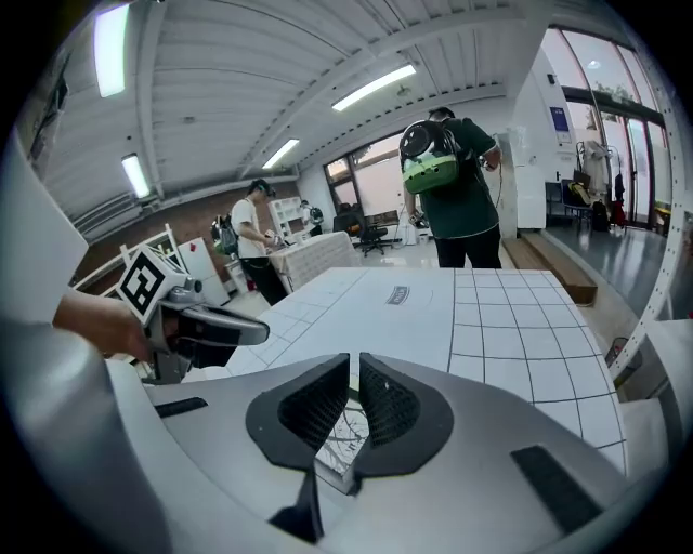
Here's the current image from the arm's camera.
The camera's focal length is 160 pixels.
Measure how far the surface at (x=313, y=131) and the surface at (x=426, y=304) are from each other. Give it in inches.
167.5
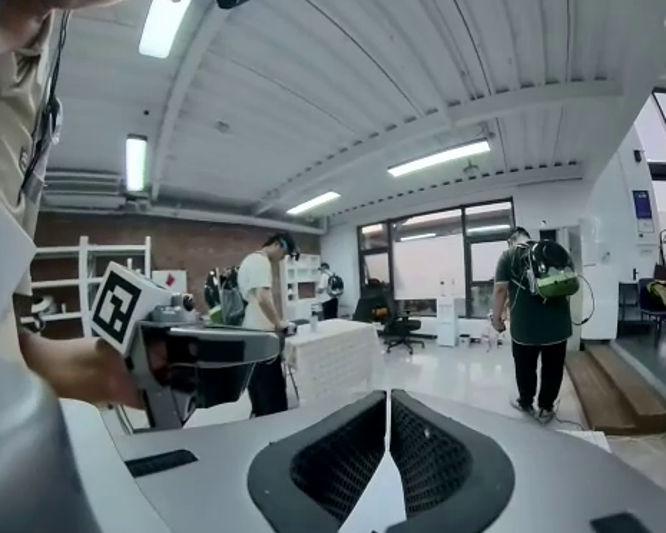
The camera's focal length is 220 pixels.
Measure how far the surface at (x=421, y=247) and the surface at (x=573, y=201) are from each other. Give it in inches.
117.0
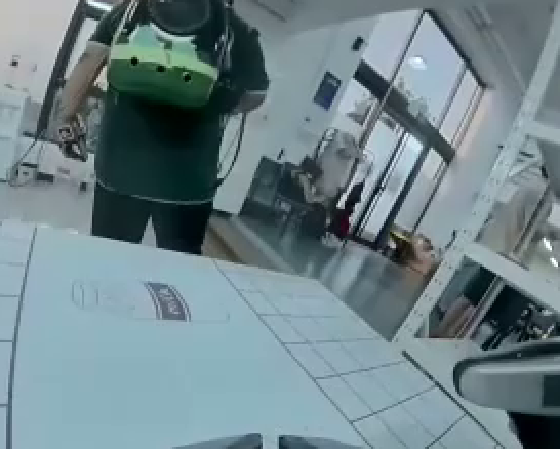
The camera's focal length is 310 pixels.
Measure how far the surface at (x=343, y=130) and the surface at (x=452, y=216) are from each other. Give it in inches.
133.4
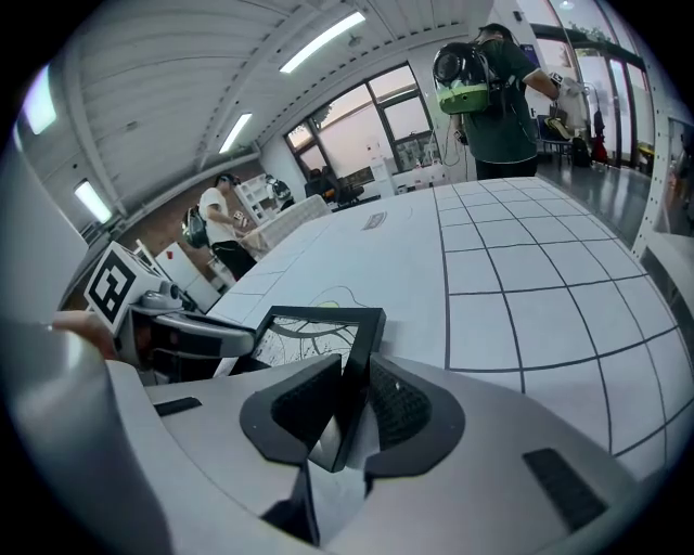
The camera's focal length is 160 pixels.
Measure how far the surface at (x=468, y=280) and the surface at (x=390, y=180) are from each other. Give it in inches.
140.0
